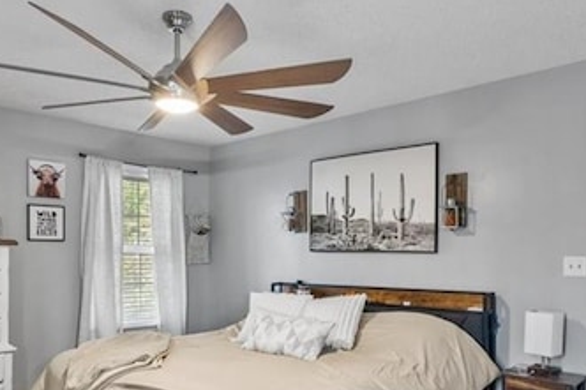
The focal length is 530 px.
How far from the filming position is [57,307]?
4514mm

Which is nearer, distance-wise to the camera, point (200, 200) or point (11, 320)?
point (11, 320)

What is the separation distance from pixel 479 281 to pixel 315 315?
1.18m

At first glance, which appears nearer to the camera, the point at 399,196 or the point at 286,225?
the point at 399,196

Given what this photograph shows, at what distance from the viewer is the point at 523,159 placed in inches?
145

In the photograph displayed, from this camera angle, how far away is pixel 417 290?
404 cm

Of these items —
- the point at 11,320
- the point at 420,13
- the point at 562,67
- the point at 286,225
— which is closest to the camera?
the point at 420,13

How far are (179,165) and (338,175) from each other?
183cm

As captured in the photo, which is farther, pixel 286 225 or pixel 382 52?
pixel 286 225

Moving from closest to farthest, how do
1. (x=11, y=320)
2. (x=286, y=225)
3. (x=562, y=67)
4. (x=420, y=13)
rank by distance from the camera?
(x=420, y=13), (x=562, y=67), (x=11, y=320), (x=286, y=225)

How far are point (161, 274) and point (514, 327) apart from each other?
3217 millimetres

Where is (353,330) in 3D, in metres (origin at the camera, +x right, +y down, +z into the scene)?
(0.41, 0.92, 3.51)

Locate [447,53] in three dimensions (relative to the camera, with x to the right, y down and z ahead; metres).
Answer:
(0.91, -0.82, 3.35)

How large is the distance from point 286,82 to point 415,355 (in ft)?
5.86

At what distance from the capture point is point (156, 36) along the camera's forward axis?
9.82 feet

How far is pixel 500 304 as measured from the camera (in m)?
3.68

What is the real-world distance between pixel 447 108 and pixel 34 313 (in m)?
3.70

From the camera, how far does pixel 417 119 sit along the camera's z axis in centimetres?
422

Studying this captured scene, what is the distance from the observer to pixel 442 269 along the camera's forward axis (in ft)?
13.0

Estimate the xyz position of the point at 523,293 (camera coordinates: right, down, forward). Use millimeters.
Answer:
(1535, 672, 3587)

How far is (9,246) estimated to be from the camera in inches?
151

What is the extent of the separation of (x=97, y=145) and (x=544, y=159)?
12.1ft

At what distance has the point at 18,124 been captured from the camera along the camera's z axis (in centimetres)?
443
